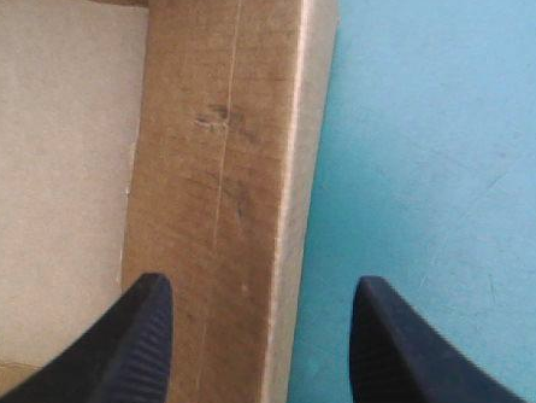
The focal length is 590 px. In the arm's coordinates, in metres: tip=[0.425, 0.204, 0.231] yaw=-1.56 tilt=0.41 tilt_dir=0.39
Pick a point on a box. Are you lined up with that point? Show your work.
Box: at (99, 75)
Where the gripper would land: (307, 240)
Error right in the image: about -0.097 m
Error up in the image: about 0.073 m
Image right, in the arm's axes = (cos(yaw), sin(yaw)) = (cos(-1.56), sin(-1.56)) = (0.011, -1.000)
Image up, in the arm's axes = (-sin(yaw), cos(yaw)) = (1.000, 0.011)
Move = error right * image right + error up * image up = -0.097 * (0.011, -1.000) + 0.073 * (1.000, 0.011) = (0.072, 0.098) m
Target = tip + move = (0.425, 0.204) + (0.072, 0.098) = (0.497, 0.302) m
Distance to move = sqrt(0.072^2 + 0.098^2) = 0.122 m
Lined up (within 0.02 m)? 0.122 >= 0.02, so no
